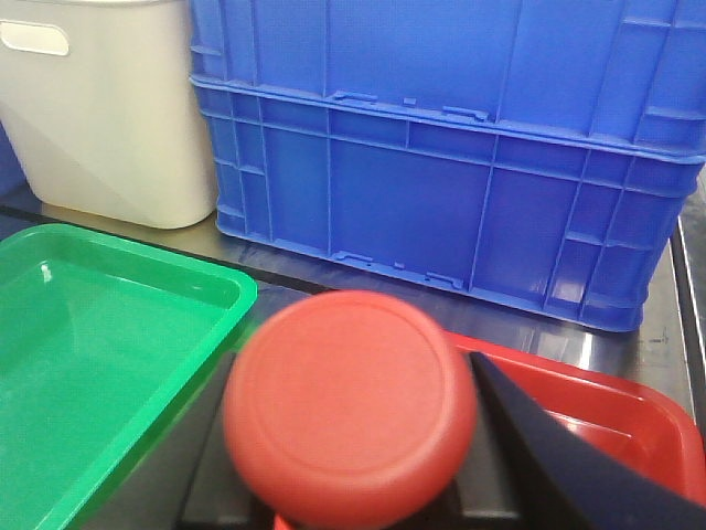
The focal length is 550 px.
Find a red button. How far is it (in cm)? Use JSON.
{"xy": [349, 413], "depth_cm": 8.1}
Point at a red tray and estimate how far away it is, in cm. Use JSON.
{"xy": [619, 414], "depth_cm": 37.8}
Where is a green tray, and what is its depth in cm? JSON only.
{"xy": [116, 326], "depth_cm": 46.6}
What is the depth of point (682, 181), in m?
0.381
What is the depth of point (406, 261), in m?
0.511
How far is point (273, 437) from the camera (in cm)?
7.9
